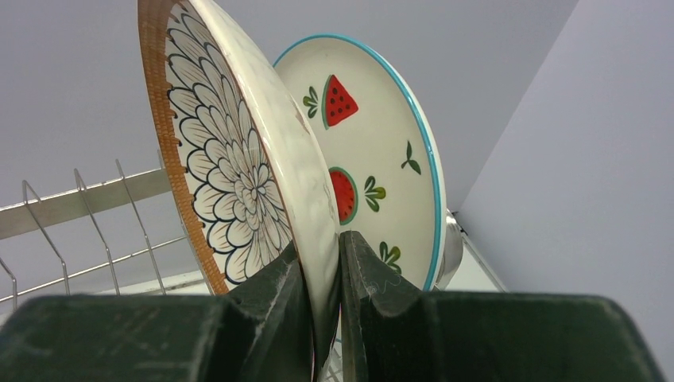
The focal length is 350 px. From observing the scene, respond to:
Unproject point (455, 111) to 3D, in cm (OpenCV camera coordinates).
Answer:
(20.9, -13.6, 59.7)

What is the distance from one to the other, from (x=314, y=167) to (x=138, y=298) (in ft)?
0.261

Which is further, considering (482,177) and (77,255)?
(482,177)

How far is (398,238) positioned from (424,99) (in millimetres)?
409

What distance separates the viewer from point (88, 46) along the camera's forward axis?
1.108ft

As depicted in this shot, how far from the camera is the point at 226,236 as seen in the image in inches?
9.73

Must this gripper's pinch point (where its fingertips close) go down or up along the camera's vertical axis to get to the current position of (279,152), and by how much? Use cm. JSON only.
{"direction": "up", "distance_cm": 2.8}

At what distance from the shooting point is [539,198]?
2.103 feet

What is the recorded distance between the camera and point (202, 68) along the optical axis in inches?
7.70

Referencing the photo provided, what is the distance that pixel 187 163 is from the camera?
0.248 metres

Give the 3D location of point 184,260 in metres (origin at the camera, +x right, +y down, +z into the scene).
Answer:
(-0.267, 0.125, 0.612)

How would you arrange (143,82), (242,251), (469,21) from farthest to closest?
1. (469,21)
2. (143,82)
3. (242,251)

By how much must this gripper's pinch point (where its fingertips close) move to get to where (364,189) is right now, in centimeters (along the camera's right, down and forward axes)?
(2.2, -1.9, 6.9)

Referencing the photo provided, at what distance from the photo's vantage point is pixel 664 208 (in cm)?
47.0

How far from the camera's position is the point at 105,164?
0.427 meters

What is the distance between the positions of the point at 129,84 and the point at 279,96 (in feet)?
1.156

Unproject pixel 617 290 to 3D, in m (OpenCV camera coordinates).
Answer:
(0.448, 0.157, 0.538)

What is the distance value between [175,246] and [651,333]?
0.750 m

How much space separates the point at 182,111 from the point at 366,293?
200 mm

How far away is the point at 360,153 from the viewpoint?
21.6cm

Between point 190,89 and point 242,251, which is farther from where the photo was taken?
point 242,251

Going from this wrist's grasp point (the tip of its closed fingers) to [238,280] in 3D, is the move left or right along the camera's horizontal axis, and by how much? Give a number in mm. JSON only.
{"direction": "left", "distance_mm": 63}

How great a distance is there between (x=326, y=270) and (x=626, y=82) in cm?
59.5

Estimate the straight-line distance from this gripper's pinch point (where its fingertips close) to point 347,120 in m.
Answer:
0.096

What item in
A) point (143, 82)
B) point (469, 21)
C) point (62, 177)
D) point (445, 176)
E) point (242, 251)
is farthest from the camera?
point (445, 176)

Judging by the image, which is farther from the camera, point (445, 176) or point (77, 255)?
point (445, 176)

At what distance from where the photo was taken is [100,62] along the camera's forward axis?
35.0 centimetres
